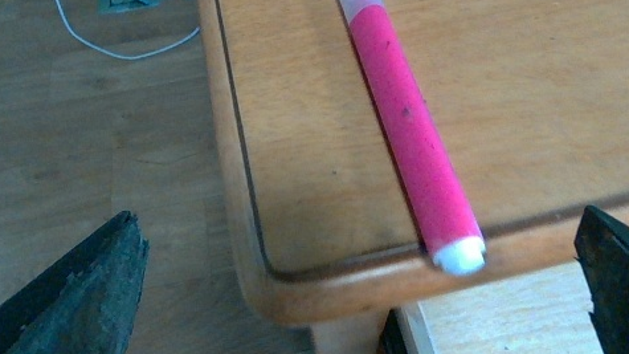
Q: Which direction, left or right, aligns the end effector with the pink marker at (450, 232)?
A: Right for the pink marker.
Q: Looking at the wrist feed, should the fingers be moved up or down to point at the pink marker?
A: Down, toward the pink marker.
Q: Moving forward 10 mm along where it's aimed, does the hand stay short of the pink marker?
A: Yes.
